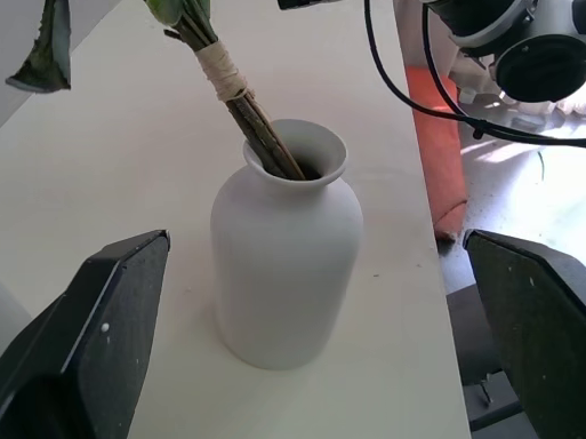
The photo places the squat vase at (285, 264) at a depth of 20 centimetres.
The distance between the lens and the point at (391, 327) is 29 centimetres.
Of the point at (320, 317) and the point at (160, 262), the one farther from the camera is the point at (320, 317).
